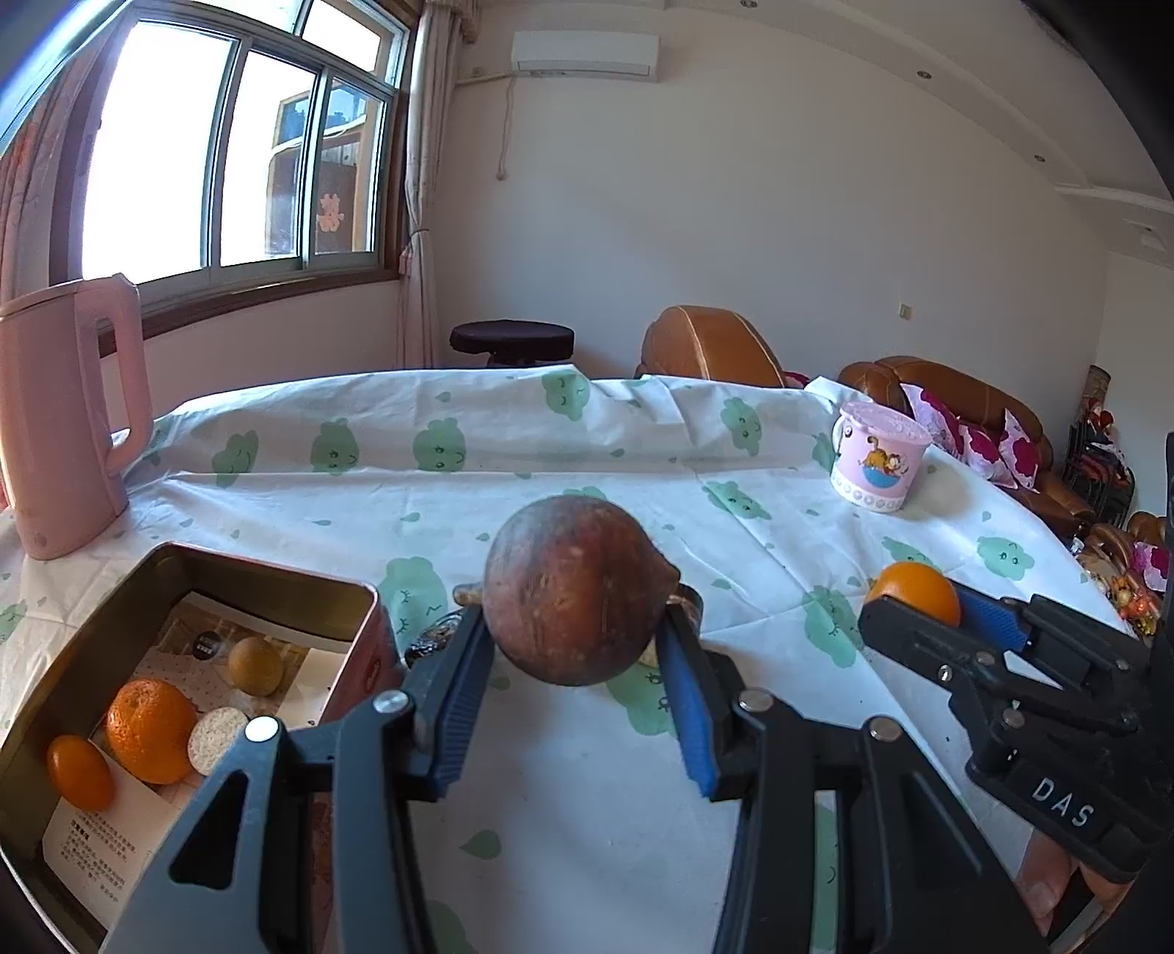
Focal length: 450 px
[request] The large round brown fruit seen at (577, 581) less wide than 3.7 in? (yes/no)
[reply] Yes
